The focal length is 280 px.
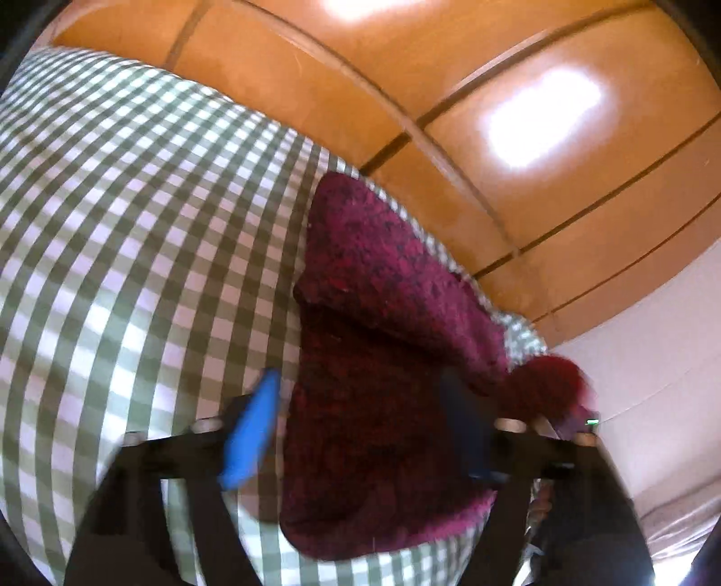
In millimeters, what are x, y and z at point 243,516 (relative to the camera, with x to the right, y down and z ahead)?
(-73, 132, 124)

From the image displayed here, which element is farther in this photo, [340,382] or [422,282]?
[422,282]

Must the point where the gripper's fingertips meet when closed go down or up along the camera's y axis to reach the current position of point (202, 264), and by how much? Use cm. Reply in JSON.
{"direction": "up", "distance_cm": 6.5}

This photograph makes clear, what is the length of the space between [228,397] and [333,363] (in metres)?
0.088

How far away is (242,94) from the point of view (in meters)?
0.299

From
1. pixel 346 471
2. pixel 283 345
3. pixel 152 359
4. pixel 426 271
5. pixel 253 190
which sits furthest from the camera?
pixel 426 271

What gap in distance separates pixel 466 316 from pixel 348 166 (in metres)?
0.290

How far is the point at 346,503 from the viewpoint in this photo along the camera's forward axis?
0.161 metres

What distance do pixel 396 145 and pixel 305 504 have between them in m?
0.465

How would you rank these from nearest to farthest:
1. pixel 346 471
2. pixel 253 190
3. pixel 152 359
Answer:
pixel 152 359, pixel 346 471, pixel 253 190

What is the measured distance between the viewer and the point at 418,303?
0.280m

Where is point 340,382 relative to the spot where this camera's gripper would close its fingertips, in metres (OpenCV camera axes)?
(-0.016, 0.029, 0.086)

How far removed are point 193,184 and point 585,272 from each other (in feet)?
3.128

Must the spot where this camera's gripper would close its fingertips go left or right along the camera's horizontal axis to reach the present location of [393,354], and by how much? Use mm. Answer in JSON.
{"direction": "right", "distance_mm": 33}

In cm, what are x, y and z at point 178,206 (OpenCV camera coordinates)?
(-15.6, -8.2, 19.2)

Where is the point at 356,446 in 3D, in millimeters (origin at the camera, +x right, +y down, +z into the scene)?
(-3, 111, 196)

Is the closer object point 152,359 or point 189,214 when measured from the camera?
point 152,359

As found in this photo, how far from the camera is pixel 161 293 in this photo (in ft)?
0.516

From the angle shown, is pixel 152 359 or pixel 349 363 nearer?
pixel 152 359

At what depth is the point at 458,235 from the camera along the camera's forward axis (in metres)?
0.558

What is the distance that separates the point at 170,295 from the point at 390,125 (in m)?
0.377

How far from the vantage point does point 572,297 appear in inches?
30.07

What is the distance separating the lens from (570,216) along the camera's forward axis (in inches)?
19.16

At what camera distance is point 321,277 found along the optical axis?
220 mm

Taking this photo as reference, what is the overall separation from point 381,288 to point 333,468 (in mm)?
156

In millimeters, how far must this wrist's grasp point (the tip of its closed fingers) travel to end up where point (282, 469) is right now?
100

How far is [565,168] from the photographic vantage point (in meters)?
0.387
